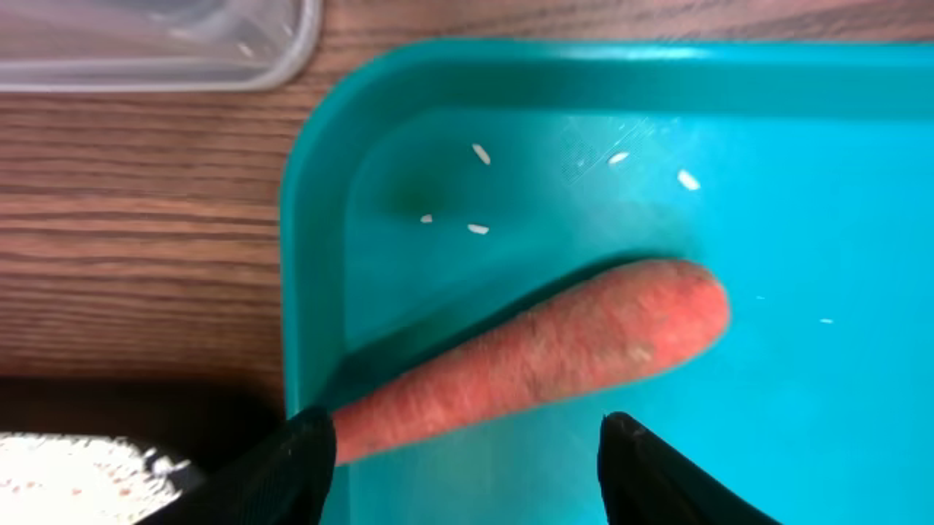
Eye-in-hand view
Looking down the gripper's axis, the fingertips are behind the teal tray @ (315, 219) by 0.05 m.
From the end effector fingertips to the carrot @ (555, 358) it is 0.03 m.
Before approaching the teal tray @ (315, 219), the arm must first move 0.04 m left and 0.02 m up.
